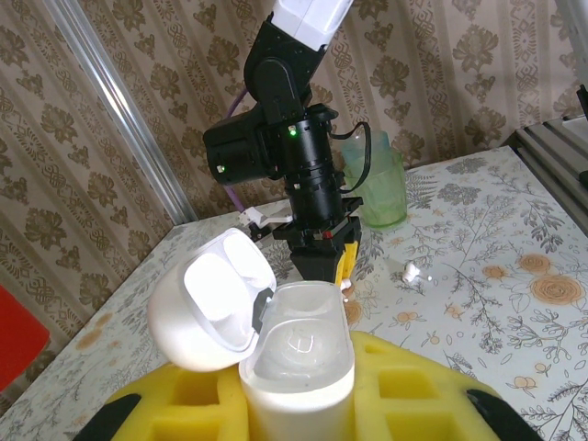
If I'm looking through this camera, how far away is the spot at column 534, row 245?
That's 38.1 cm.

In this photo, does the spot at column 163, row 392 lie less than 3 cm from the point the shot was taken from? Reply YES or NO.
NO

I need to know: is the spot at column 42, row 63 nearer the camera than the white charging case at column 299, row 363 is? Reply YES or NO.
NO

